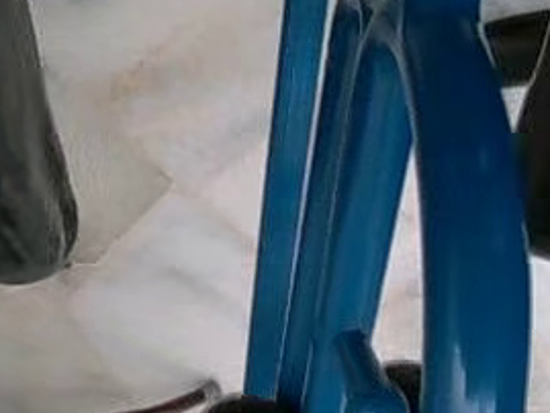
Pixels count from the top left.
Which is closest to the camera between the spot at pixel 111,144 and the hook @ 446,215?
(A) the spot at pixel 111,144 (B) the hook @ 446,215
B
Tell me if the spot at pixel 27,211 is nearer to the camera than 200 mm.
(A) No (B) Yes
B
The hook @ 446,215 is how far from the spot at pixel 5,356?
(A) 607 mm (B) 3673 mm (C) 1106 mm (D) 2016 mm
C
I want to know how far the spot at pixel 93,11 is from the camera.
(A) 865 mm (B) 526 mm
A
